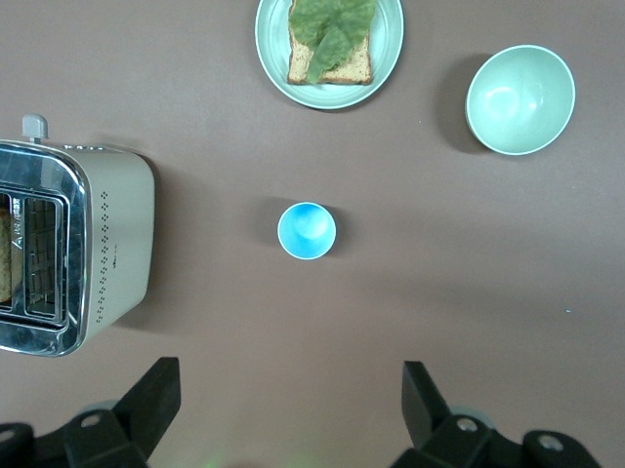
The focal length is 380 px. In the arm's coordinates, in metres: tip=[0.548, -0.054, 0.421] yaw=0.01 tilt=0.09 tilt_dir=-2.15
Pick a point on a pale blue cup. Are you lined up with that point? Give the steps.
Pale blue cup: at (307, 226)
Going straight down, the gripper lands at: (322, 234)
Error right in the image ≈ -0.024 m
Error up in the image ≈ 0.011 m
Image right, in the arm's axes = (cos(yaw), sin(yaw)) = (cos(0.01), sin(0.01)) = (1.000, 0.010)
Image up, in the arm's axes = (-sin(yaw), cos(yaw)) = (-0.010, 1.000)
Move = error right * image right + error up * image up = -0.024 * (1.000, 0.010) + 0.011 * (-0.010, 1.000) = (-0.024, 0.011) m
New position = tip + move = (0.548, -0.054) + (-0.024, 0.011) = (0.524, -0.043) m
Distance to move = sqrt((-0.024)^2 + 0.011^2) = 0.026 m
Lined up (within 0.02 m)? 0.026 >= 0.02, so no
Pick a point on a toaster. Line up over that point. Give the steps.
Toaster: at (76, 202)
Going straight down, the gripper lands at: (322, 234)
Error right in the image ≈ -0.260 m
Error up in the image ≈ 0.066 m
Image right, in the arm's axes = (cos(yaw), sin(yaw)) = (cos(0.01), sin(0.01)) = (1.000, 0.010)
Image up, in the arm's axes = (-sin(yaw), cos(yaw)) = (-0.010, 1.000)
Move = error right * image right + error up * image up = -0.260 * (1.000, 0.010) + 0.066 * (-0.010, 1.000) = (-0.261, 0.063) m
New position = tip + move = (0.548, -0.054) + (-0.261, 0.063) = (0.287, 0.009) m
Distance to move = sqrt((-0.261)^2 + 0.063^2) = 0.268 m
Lined up already (within 0.02 m)? 0.268 >= 0.02, so no
